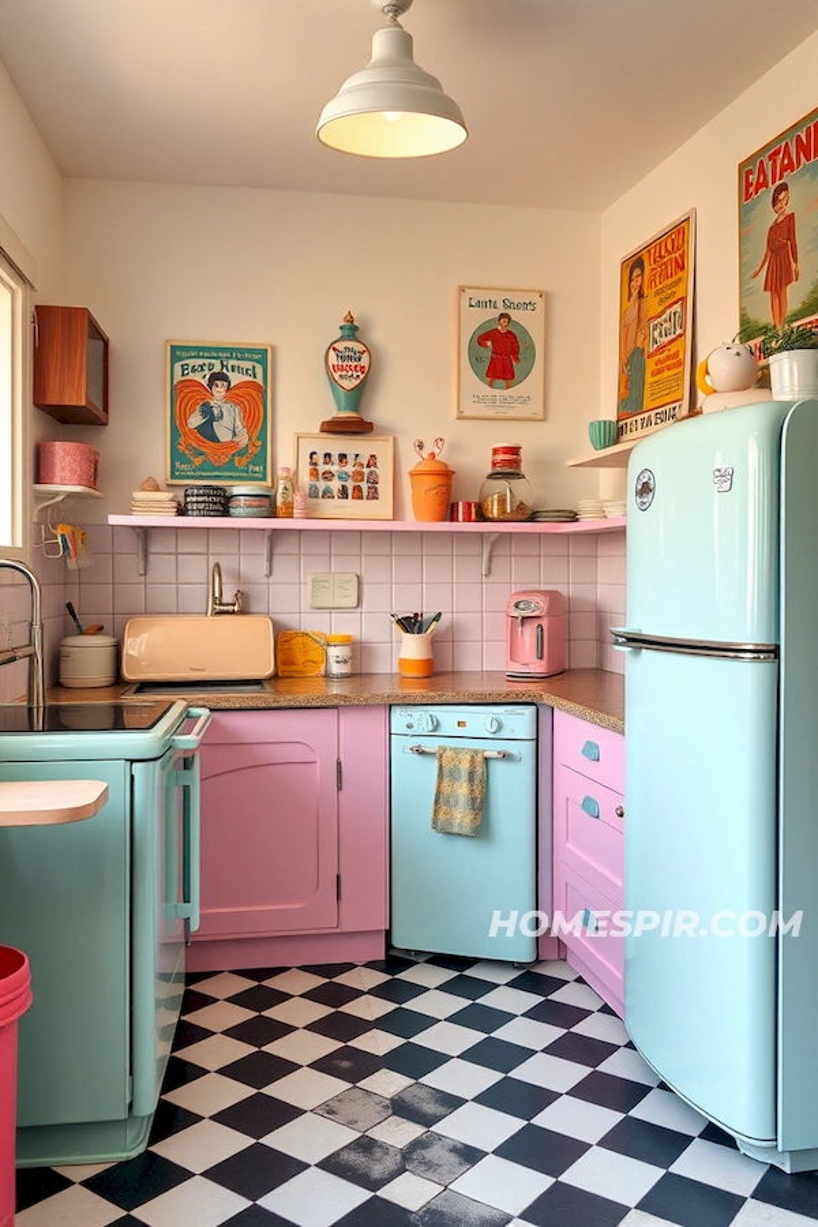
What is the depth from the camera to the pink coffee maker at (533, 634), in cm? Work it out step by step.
Edges: (537, 590), (537, 679)
Real span across the view: about 31.1 cm
Span in pixels = 679 - 590 = 89 px
Focal length: about 990 px
Depth = focal length * real span / span in pixels = 990 * 31.1 / 89 = 345.9 cm
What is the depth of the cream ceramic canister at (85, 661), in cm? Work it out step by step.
Edges: (58, 661), (117, 661)
Real span across the view: about 19.6 cm
Span in pixels = 117 - 58 = 59 px
Depth = focal length * real span / span in pixels = 990 * 19.6 / 59 = 328.9 cm
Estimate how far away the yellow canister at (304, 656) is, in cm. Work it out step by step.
Edges: (275, 653), (326, 653)
Real span across the view: about 18.4 cm
Span in pixels = 326 - 275 = 51 px
Depth = focal length * real span / span in pixels = 990 * 18.4 / 51 = 357.2 cm
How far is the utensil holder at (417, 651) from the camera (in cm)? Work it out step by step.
Edges: (433, 625), (404, 677)
Real span across the view: about 21.1 cm
Span in pixels = sqrt((433 - 404)^2 + (677 - 625)^2) = 60 px
Depth = focal length * real span / span in pixels = 990 * 21.1 / 60 = 348.1 cm
